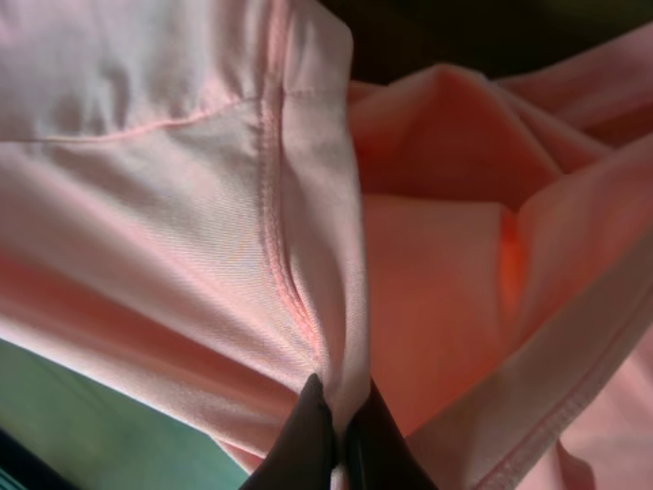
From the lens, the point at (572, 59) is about 13 cm away.
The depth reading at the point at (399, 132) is 15 cm.
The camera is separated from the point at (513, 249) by 14 cm.
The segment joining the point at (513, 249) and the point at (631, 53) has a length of 7 cm.
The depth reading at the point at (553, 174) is 14 cm.
